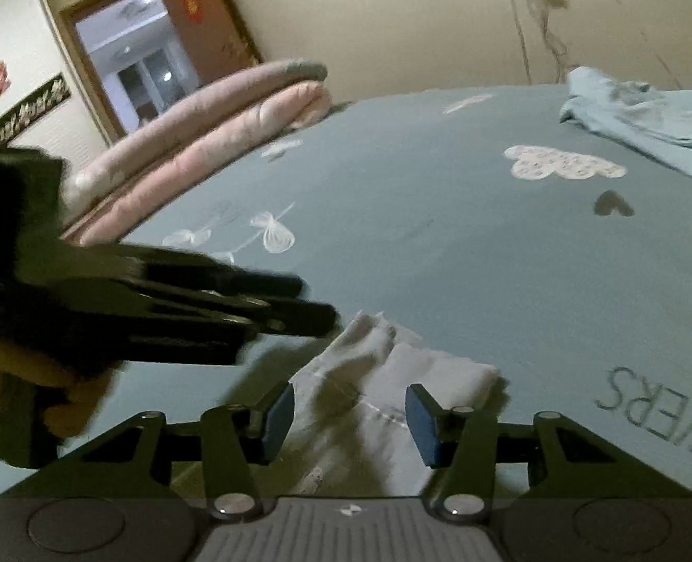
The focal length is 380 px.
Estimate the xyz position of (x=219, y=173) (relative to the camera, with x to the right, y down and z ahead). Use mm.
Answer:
(-285, -246, 825)

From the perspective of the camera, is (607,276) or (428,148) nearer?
(607,276)

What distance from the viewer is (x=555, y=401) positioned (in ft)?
0.53

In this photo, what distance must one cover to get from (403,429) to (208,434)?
11.8cm

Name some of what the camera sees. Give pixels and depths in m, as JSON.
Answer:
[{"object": "bed", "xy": [468, 257], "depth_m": 0.269}, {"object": "white garment", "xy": [390, 387], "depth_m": 0.197}, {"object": "pink quilt", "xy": [193, 133], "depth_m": 0.836}]

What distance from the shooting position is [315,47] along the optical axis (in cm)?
169.2

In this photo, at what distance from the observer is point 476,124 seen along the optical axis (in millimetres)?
481

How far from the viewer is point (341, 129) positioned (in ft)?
2.36

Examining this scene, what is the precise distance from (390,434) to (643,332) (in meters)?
0.15

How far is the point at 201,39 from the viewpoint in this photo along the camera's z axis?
2.13 m

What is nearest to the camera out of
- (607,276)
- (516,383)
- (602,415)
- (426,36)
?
(602,415)

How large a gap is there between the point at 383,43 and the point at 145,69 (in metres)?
2.48

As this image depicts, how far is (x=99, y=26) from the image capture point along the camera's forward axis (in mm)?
2194

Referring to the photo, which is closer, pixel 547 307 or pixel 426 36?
pixel 547 307

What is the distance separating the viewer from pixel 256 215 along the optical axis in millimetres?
494

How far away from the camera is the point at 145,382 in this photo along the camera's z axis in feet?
0.97

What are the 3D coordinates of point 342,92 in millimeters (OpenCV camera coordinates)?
(-19, -931, 1755)

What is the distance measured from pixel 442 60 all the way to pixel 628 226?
1276 millimetres
